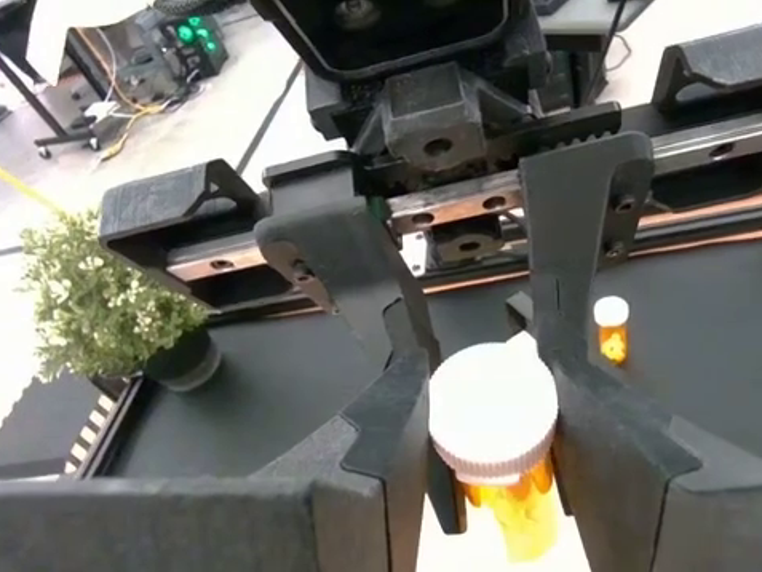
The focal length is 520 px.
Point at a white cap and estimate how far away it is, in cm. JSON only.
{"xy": [494, 409], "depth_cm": 9.5}
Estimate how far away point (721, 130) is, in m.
0.13
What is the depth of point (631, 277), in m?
0.51
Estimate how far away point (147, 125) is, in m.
3.73
